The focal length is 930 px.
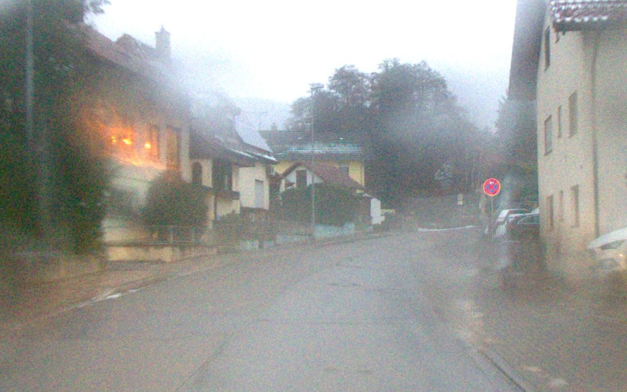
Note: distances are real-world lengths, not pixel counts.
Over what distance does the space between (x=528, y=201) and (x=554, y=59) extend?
18.8ft

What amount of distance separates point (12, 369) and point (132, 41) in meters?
33.7

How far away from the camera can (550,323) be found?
13813mm

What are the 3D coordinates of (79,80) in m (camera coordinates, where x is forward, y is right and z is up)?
(22.95, -5.75, 2.69)

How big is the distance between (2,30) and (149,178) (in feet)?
49.5

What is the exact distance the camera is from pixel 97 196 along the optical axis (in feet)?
76.0

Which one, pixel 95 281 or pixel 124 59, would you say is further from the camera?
pixel 124 59

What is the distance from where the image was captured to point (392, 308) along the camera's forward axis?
55.9ft

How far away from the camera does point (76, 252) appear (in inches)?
880

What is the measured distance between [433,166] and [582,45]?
9.87m

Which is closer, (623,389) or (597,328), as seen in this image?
(623,389)

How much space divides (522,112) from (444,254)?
6.19 metres

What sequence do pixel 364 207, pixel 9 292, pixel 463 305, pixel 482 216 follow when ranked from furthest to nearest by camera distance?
pixel 364 207 > pixel 482 216 > pixel 9 292 > pixel 463 305

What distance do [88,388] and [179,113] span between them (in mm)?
30538

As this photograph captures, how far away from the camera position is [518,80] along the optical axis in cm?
3446

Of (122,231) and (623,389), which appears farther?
(122,231)

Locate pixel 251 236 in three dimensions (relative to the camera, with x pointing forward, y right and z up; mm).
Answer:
(40649, -2727, -1715)

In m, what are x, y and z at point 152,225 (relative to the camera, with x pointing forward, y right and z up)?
(31.82, -5.51, -0.95)

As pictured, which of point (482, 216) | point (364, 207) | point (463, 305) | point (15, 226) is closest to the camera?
point (463, 305)

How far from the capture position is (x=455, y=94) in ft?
112

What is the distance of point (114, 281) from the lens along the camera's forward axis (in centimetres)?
2163

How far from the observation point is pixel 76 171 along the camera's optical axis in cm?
2111

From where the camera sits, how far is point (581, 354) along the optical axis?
10.8m
